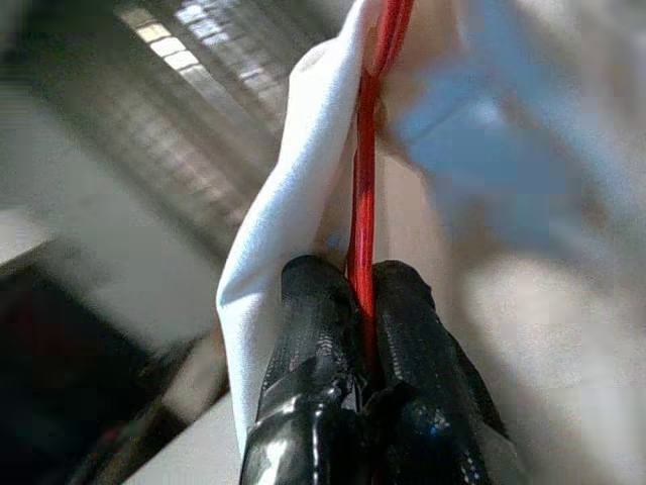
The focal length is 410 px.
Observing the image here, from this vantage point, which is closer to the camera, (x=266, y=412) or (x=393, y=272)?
(x=266, y=412)

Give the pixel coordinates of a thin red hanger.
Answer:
(365, 182)

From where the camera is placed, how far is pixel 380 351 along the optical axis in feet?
0.22

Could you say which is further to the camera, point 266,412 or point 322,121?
point 322,121

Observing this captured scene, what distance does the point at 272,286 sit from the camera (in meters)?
0.10

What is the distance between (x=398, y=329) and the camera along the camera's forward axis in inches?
2.64

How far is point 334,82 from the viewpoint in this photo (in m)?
0.09

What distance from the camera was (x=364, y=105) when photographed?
0.09 meters

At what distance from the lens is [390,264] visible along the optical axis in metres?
0.09

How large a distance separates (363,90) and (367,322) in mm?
53

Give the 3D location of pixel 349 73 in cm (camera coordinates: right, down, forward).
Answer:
(0.6, -3.6, 8.9)

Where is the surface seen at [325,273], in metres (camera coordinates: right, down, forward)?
(0.000, 0.007, 0.083)

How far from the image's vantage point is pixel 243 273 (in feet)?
0.31

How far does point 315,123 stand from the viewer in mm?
89
